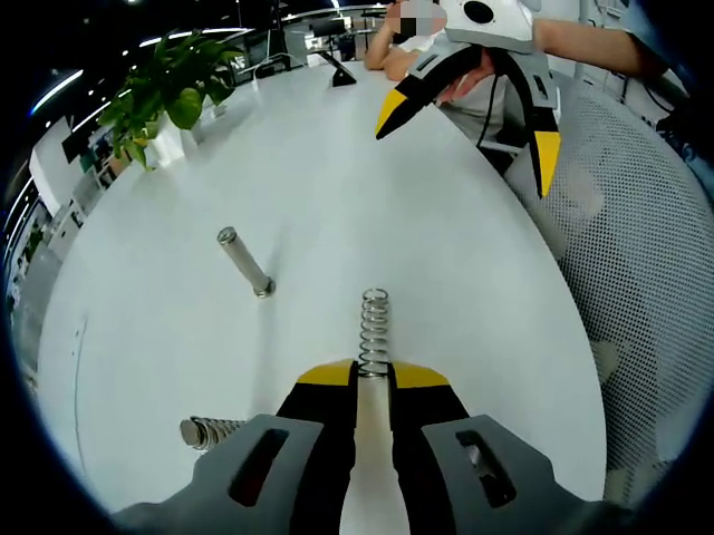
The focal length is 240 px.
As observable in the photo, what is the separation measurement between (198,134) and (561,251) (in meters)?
0.693

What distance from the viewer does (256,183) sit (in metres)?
0.245

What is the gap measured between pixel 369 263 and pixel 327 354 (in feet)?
0.228

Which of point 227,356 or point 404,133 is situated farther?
point 404,133

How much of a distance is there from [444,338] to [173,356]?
0.645ft

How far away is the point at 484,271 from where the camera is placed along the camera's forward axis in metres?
0.155

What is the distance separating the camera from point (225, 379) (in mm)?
118

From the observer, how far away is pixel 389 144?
0.903 feet

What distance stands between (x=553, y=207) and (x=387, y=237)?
0.541ft

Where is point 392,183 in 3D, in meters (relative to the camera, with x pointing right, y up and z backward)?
(0.024, 0.075, -0.221)

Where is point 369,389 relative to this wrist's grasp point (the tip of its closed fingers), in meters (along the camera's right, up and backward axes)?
(-0.002, -0.012, -0.001)

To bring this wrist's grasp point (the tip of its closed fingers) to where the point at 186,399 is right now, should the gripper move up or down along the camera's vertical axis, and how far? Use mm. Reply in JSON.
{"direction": "down", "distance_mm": 38}

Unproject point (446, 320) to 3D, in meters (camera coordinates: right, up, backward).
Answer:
(0.049, -0.037, -0.136)

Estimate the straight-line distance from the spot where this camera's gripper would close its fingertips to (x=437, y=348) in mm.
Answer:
40

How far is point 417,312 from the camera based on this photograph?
0.464 feet

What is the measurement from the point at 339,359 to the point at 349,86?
2.246 feet

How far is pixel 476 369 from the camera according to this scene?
0.381 ft

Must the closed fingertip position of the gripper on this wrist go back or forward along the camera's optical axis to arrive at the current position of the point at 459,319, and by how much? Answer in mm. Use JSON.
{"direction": "forward", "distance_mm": 21}

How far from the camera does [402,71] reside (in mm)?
537

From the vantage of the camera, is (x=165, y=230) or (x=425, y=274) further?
(x=165, y=230)

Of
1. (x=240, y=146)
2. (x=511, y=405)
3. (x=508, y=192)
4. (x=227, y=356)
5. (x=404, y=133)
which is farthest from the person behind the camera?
(x=240, y=146)

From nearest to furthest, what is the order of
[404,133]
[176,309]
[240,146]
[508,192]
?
[176,309], [508,192], [404,133], [240,146]

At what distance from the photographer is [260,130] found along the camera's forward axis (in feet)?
1.199

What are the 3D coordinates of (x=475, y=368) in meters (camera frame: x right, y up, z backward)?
(0.063, -0.062, -0.117)

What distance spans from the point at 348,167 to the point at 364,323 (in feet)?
0.581

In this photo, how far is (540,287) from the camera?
0.142 metres
